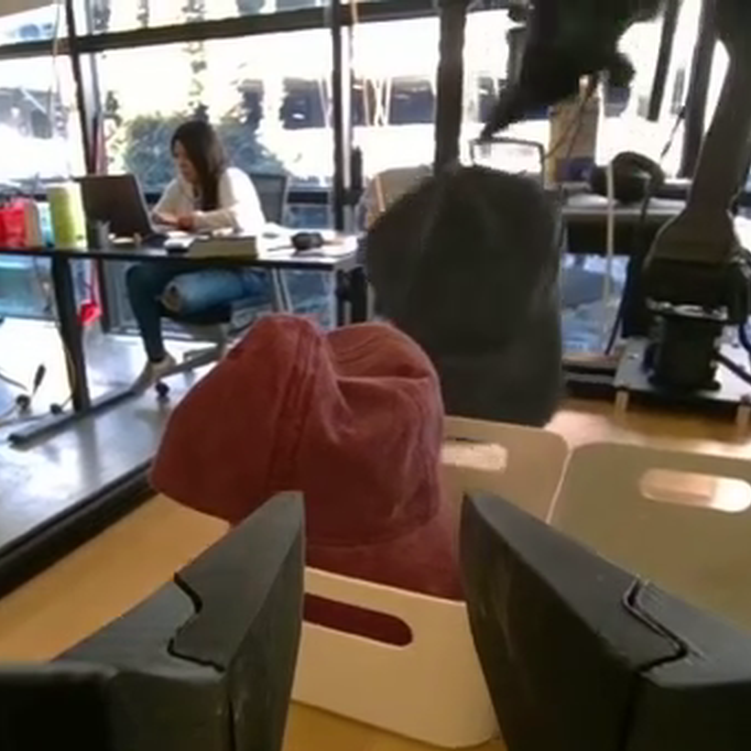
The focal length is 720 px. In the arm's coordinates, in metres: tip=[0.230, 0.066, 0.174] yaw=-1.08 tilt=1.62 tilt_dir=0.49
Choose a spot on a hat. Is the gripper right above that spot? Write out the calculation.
Hat: at (307, 417)
Where the gripper would land: below the image
Error right in the image ≈ -0.017 m
Error up in the image ≈ 0.206 m
Image right, in the arm's axes = (cos(yaw), sin(yaw)) = (cos(-1.08), sin(-1.08)) = (0.471, -0.882)
Image up, in the arm's axes = (-sin(yaw), cos(yaw)) = (0.882, 0.471)
Move = error right × image right + error up × image up = -0.017 × (0.471, -0.882) + 0.206 × (0.882, 0.471) = (0.174, 0.112) m
Target = tip + move = (0.230, 0.066) + (0.174, 0.112) = (0.404, 0.178) m
Distance to move = √(0.174² + 0.112²) = 0.207 m
Lined up (within 0.02 m)? 0.207 ≥ 0.02, so no
